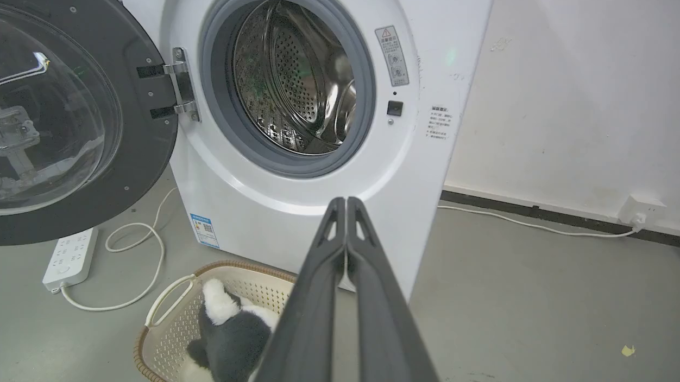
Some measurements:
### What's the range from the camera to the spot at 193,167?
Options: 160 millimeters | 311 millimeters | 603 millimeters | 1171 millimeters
603 millimeters

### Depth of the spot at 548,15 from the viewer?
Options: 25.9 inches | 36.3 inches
25.9 inches

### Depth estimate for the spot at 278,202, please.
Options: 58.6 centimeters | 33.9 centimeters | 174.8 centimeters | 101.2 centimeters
58.6 centimeters

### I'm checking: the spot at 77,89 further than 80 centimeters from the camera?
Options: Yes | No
No

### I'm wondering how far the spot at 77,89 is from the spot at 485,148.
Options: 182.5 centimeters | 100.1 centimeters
100.1 centimeters

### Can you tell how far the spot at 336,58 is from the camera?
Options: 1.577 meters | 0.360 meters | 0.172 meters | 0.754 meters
0.754 meters

